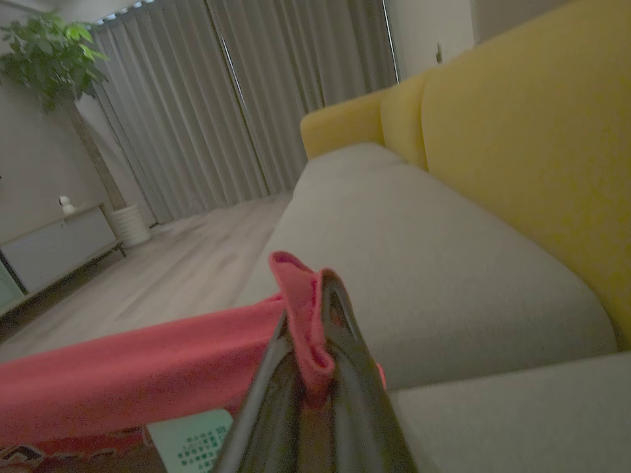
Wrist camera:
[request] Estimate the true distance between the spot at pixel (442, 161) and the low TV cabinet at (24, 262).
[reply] 2.34 metres
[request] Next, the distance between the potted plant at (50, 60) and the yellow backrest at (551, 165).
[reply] 3.26 metres
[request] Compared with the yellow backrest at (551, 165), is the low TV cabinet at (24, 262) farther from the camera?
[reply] yep
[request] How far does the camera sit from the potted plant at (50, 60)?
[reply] 2.42 metres
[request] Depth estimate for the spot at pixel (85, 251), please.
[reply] 2.35 metres
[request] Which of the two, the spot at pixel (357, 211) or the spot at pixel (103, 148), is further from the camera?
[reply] the spot at pixel (103, 148)
